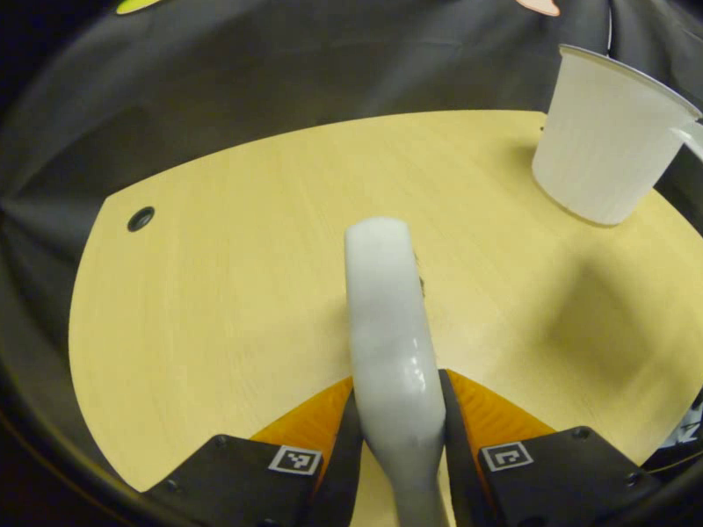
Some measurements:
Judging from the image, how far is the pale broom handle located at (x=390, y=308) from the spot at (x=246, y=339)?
18.0 cm.

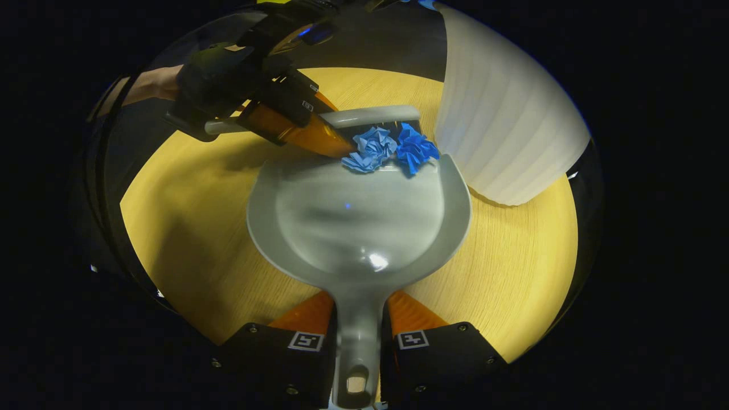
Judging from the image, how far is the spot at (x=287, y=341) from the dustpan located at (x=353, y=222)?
12.5 cm.

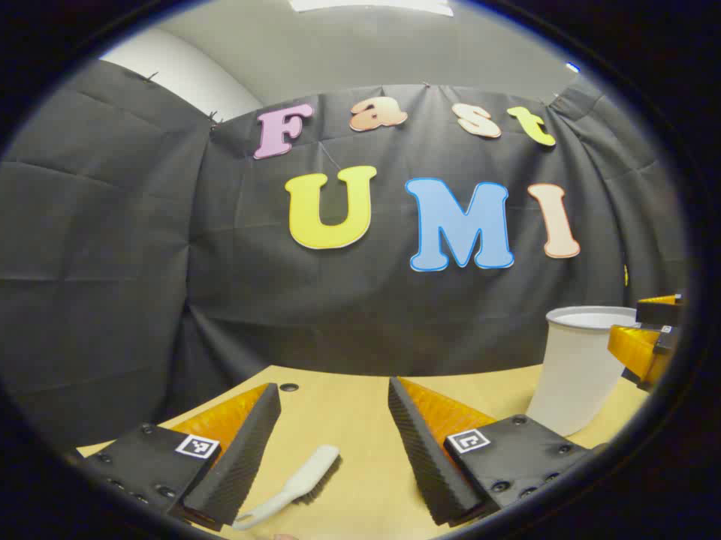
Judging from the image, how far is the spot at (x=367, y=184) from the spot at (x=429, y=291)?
33.6 cm.

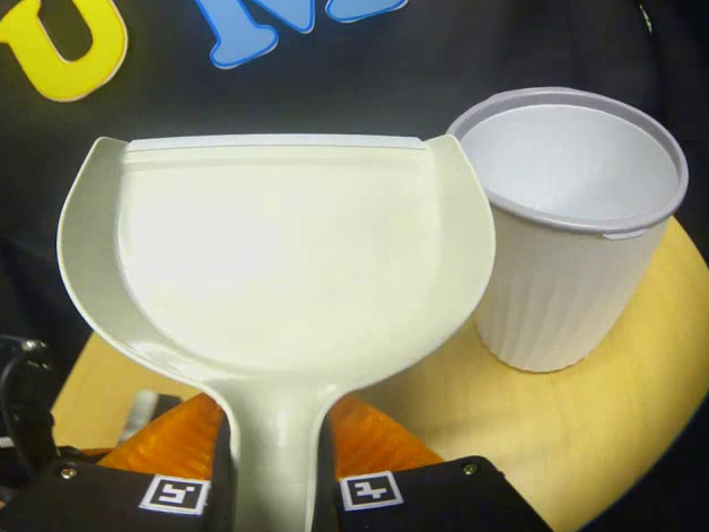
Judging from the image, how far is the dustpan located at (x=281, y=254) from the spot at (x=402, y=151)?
8.7 cm.

